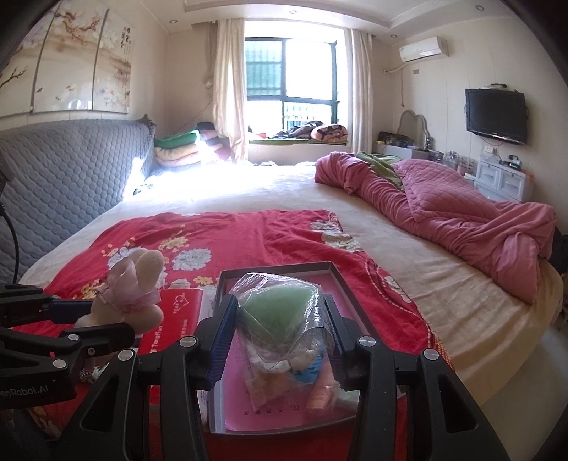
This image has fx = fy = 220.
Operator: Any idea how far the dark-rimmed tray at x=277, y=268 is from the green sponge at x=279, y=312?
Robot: 32.6 centimeters
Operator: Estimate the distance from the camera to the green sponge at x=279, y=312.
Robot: 10.9 centimeters
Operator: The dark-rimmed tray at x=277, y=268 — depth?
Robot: 43.4 centimeters
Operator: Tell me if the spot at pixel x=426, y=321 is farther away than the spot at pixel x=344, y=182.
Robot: No
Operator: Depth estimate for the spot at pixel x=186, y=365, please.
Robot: 6.6 centimeters
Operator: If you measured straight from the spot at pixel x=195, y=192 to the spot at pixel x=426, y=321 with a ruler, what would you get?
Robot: 116.2 centimeters
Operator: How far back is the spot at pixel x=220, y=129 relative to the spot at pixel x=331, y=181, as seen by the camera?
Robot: 129.8 centimeters
